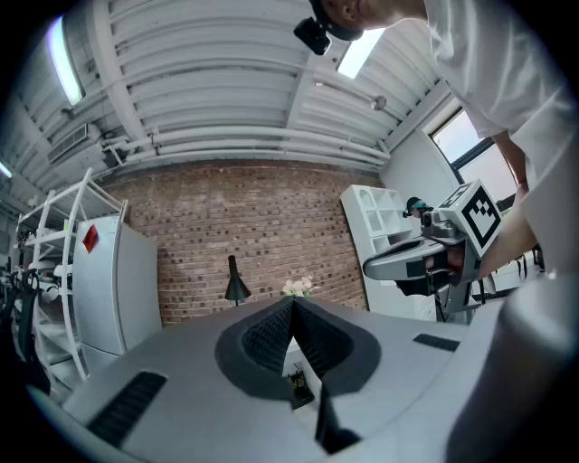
Operator: Does the spot at pixel (x=310, y=160) lie beyond 1 m of the camera? (yes/no)
Robot: Yes.
Operator: Measure the spot at pixel (x=341, y=173) to the spot at pixel (x=248, y=272), straight line. (Unit: metres)
Robot: 1.98
Operator: Is the spot at pixel (x=341, y=173) less than 1 m away from where the picture was taken? (yes/no)
Robot: No.
Operator: i need the depth for the spot at pixel (x=272, y=257)
(Unit: metres)
Robot: 1.30
Operator: 3 m: is the spot at pixel (x=229, y=153) farther than that from the camera? (yes/no)
Robot: No.
Operator: Tell me the distance from the viewpoint to the spot at pixel (x=248, y=272). (Unit: metres)
Robot: 1.19
